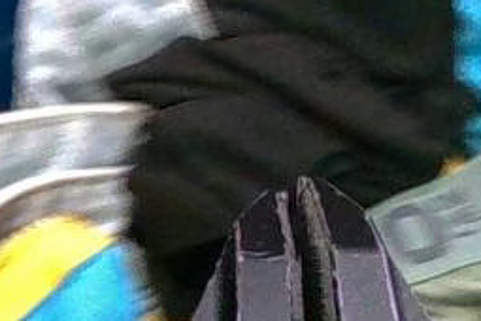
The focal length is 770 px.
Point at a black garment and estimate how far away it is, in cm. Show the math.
Location: (346, 23)
Endpoints: (212, 14), (440, 164)
Apparent size = √((440 − 212)² + (164 − 14)²) = 273 px
Physical size ≈ 9.2 cm
Distance from the camera = focal length × physical size / apparent size = 770 × 9.2 / 273 = 25.9 cm
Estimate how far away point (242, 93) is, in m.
0.24
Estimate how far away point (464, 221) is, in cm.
23.8
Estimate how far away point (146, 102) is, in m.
0.24
